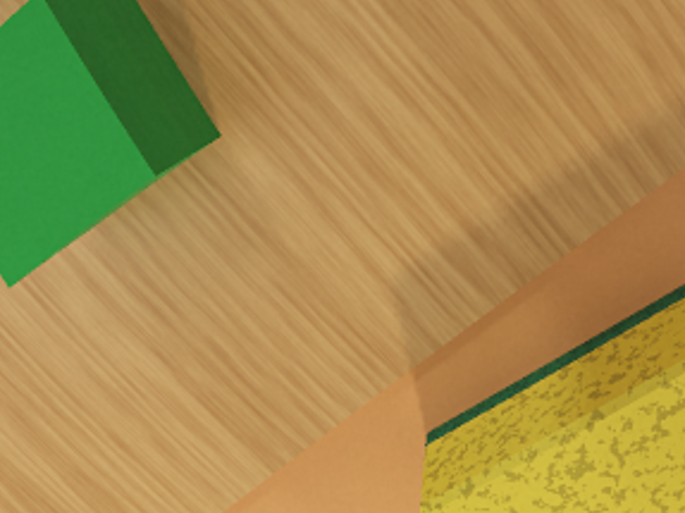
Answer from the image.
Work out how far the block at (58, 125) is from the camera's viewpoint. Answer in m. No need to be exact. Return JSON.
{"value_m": 0.15}
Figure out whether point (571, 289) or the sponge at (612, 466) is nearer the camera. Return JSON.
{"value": "sponge at (612, 466)"}
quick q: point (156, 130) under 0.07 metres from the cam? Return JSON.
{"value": false}
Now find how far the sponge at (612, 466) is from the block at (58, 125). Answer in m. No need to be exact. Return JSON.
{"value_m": 0.14}
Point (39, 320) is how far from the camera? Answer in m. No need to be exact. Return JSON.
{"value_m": 0.22}
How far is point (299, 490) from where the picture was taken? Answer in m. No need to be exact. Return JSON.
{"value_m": 0.23}
